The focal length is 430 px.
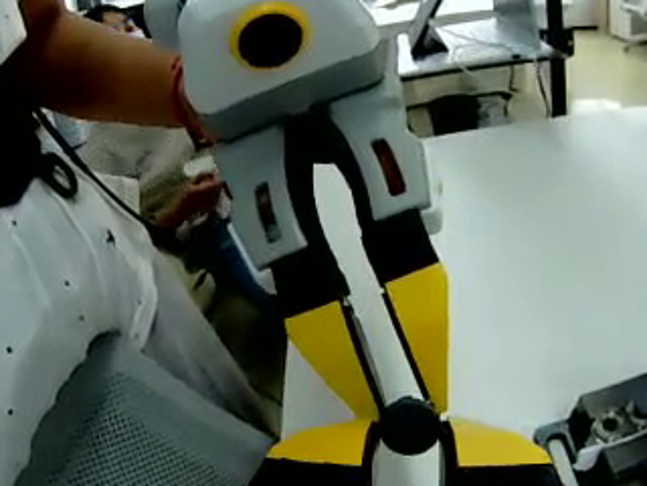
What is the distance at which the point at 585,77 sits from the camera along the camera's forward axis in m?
2.606

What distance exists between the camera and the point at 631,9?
2.781 metres

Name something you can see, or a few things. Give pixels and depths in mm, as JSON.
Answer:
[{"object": "stopper", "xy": [409, 424], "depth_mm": 119}]

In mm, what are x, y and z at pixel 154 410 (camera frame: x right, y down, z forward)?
(-115, 110, 256)

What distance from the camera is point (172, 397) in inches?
10.55

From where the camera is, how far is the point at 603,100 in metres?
2.251

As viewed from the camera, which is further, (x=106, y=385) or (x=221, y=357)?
(x=221, y=357)

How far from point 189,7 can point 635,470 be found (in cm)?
31.2

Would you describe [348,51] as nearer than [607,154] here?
Yes

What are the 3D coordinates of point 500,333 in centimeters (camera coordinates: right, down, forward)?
(14.6, 7.8, 33.3)

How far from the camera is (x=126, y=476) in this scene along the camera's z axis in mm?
220

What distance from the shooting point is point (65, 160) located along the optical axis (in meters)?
0.252

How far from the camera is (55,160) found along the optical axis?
0.229m

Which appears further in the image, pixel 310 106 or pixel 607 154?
pixel 607 154

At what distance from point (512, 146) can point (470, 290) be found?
298mm

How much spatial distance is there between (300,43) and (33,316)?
175 mm

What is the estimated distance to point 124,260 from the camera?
0.269 m

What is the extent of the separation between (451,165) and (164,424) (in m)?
0.481
